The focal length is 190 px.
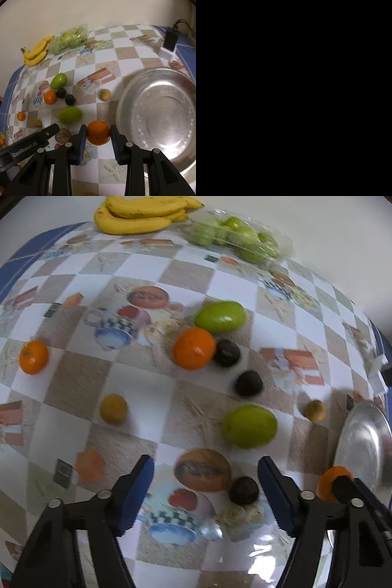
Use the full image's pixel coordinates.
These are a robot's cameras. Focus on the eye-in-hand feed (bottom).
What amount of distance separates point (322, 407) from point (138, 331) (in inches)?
8.51

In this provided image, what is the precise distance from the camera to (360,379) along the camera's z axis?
0.236 metres

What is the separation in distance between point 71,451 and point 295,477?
0.229m

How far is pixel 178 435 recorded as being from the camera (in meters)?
0.159

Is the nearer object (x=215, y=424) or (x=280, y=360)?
(x=215, y=424)

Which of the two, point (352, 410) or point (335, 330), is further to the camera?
point (335, 330)

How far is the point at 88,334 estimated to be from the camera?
172 mm

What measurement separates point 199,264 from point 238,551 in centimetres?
36.5

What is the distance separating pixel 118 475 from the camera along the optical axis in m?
0.139

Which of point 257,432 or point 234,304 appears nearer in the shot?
point 257,432

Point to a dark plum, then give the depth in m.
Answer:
(244,490), 0.137 m

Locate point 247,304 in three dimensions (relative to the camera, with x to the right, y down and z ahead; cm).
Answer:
(6.5, -11.6, 21.9)

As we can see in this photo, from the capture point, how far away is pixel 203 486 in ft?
0.490

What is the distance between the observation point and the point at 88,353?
0.167 meters

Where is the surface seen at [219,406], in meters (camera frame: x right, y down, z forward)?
(0.022, 0.014, 0.174)

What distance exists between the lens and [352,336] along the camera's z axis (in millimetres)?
266

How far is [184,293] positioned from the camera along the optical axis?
0.208 meters

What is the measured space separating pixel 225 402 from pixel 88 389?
13.3 cm
